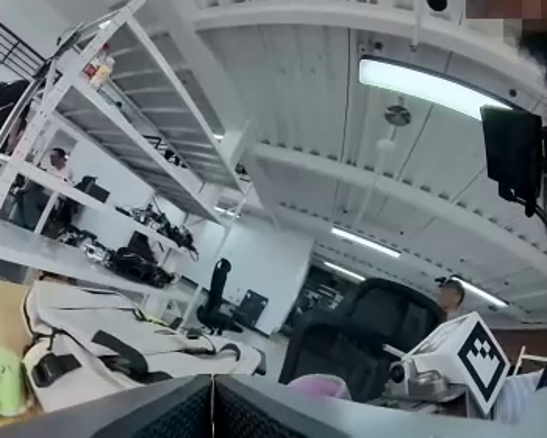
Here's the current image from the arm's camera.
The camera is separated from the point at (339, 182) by 11.8 ft.
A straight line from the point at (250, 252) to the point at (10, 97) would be 14.8 ft long.
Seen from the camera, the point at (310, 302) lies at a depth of 15.4 ft.
